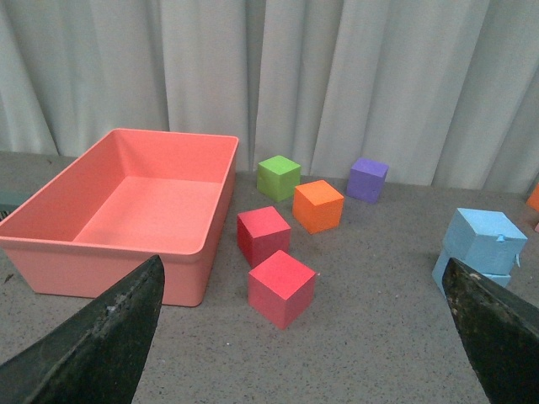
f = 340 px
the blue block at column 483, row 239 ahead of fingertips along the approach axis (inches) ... 10
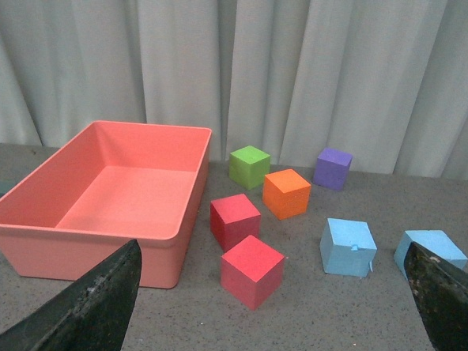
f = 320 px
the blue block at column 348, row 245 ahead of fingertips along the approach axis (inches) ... 10
